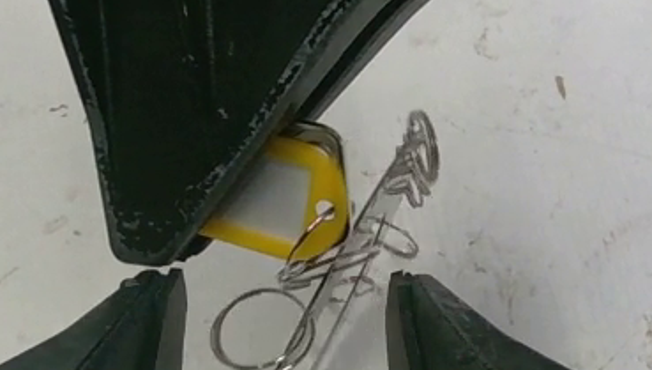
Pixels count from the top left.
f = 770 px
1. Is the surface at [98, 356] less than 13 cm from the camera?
yes
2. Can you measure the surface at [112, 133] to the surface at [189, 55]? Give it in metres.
approx. 0.022 m
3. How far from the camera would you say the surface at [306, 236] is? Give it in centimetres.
approx. 13.8 cm
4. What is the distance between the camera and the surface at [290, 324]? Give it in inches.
approx. 12.3 in
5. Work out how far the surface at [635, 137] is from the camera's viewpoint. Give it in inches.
approx. 13.7 in
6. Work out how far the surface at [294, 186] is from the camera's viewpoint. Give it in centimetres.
approx. 13.7 cm
